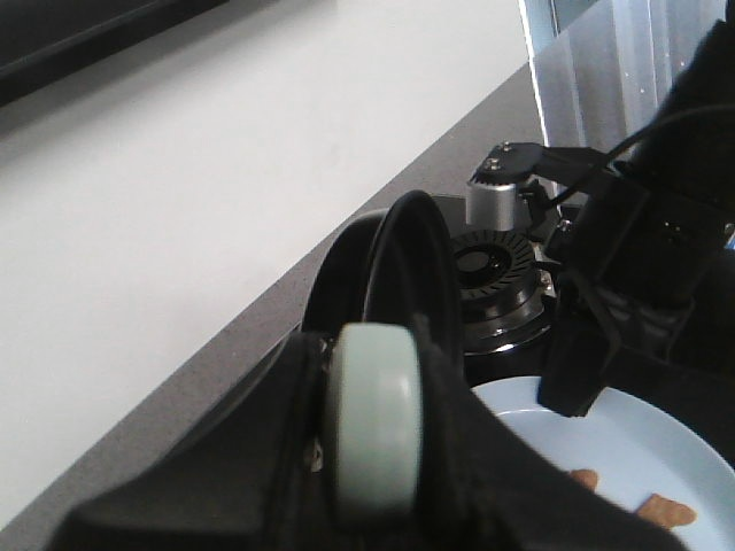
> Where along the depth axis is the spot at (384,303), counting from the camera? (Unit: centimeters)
Close to 25.5 centimeters.
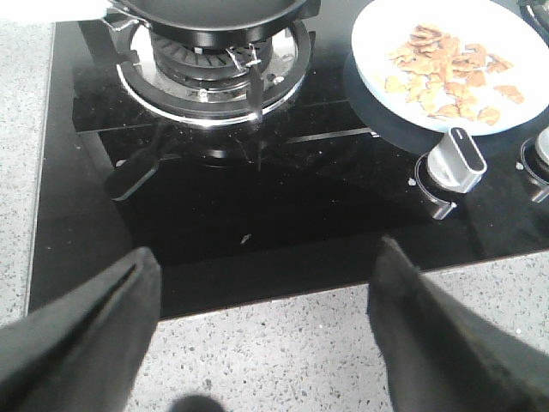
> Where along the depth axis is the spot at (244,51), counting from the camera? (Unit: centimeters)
Close to 32.3 centimeters.
